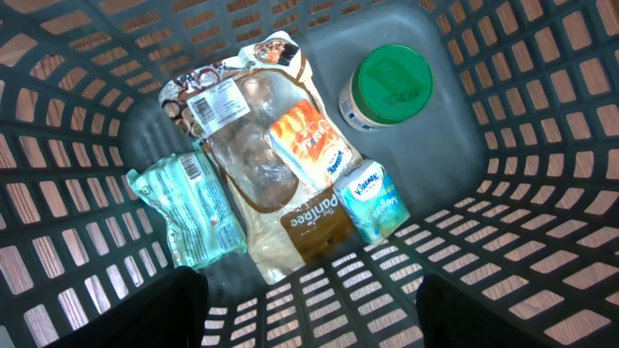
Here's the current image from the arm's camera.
Operator: Compute the distance along the gripper's forward axis from the finger tips to the green ribbed lid. Measure in cm. Roughly is fine.
Robot: 20 centimetres
Operator: How far should you strafe to line up with the green ribbed lid (cm)? Roughly is fine.
Robot: right by 7 centimetres
